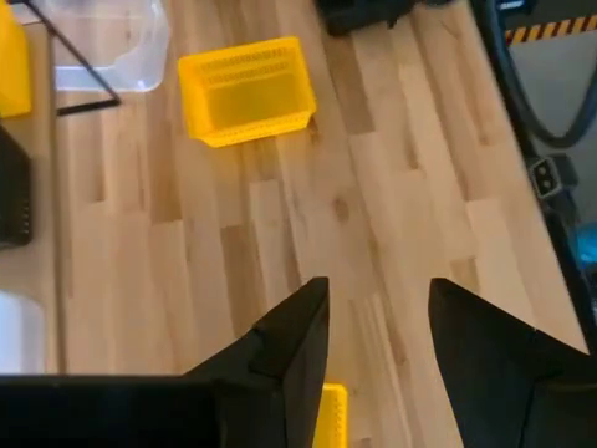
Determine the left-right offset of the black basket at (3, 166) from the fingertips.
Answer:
I'd say 28.6 cm left.
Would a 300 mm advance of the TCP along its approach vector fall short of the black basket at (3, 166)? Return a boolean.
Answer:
false
